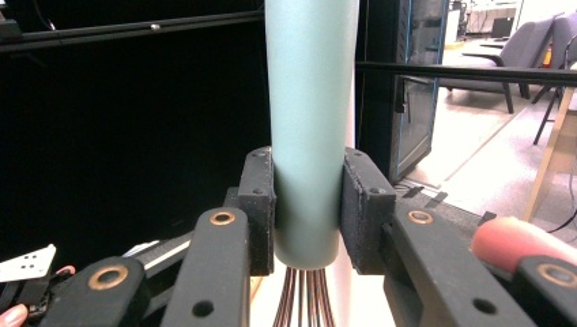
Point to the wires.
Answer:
(310, 300)

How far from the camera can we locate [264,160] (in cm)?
9.7

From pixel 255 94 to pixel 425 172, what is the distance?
1.263m

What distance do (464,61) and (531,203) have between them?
1.887m

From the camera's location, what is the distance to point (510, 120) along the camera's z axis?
2495 mm

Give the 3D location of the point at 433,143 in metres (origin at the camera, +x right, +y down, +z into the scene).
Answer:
(1.137, -0.159, 2.284)

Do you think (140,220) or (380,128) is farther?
(380,128)

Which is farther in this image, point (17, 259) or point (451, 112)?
point (451, 112)

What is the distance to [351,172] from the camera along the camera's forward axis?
8.9 cm

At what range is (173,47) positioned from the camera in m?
1.069

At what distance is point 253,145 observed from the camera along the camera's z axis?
1.455 m

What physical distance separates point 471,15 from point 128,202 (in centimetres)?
508.5

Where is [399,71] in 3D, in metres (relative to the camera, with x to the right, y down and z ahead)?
(0.429, -0.353, 1.123)

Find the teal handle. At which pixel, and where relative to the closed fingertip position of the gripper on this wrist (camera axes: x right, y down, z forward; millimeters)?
(309, 123), offset (-3, -20, -30)

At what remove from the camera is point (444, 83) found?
2.802 metres

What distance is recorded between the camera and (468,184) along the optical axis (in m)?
1.760

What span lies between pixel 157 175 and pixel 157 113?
0.250 meters

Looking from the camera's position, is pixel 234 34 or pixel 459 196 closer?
pixel 234 34

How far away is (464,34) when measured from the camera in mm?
4392
